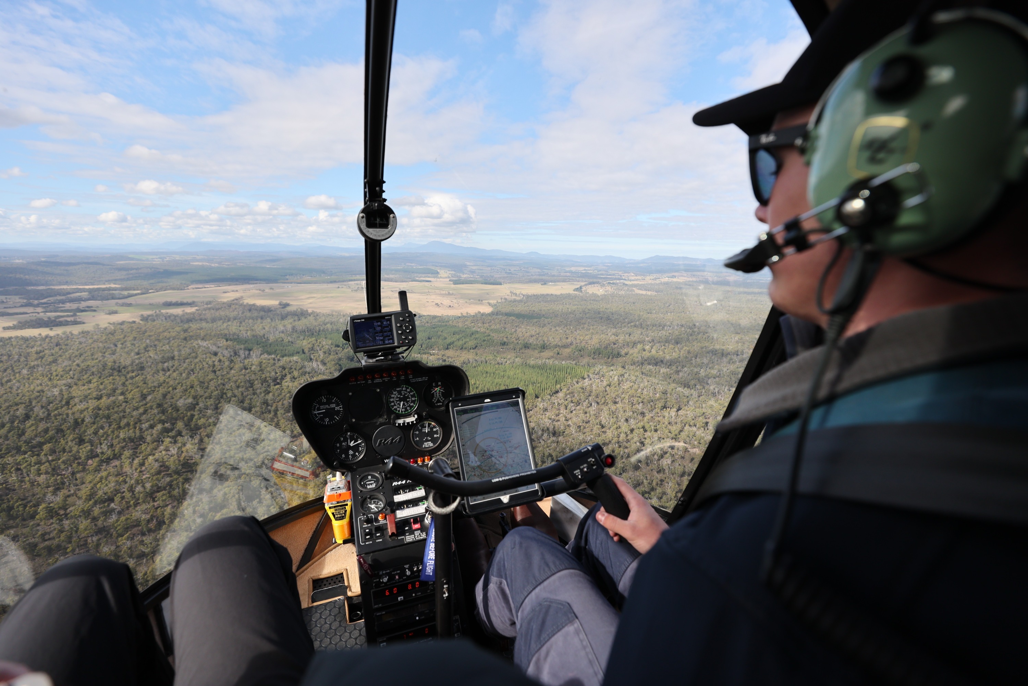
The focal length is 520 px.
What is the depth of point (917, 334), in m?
0.333
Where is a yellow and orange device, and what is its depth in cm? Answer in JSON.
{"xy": [338, 506], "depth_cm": 108.5}
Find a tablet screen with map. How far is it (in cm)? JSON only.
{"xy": [493, 440], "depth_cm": 95.5}
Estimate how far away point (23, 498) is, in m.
0.766
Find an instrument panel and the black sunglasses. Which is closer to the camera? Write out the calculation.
Instrument panel: at (379, 413), depth: about 112.9 cm
Black sunglasses: at (769, 160), depth: about 44.1 cm
Comparison: 44.1 < 112.9
Closer: black sunglasses
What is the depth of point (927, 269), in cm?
34.6
